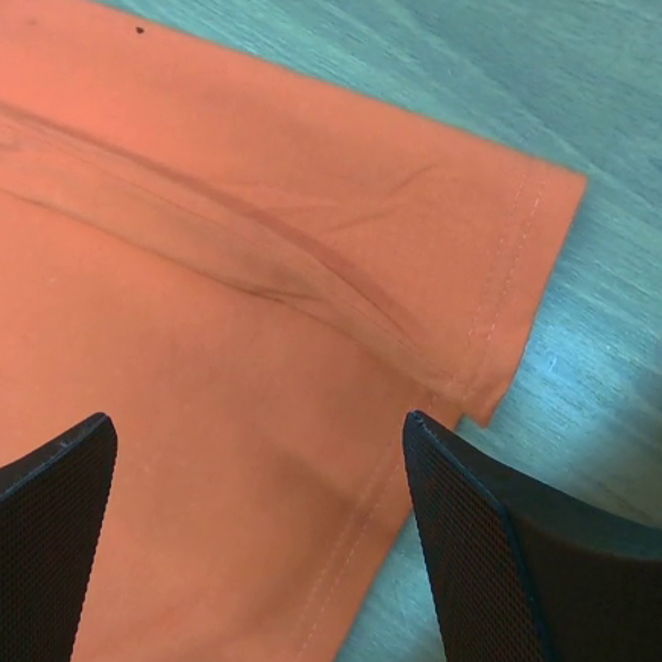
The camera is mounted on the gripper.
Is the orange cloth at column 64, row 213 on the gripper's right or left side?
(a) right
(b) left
(b)
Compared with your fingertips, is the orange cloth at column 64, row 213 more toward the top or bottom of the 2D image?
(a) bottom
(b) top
(b)
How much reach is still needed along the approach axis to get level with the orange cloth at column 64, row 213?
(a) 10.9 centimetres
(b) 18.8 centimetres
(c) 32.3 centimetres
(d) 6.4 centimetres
(a)
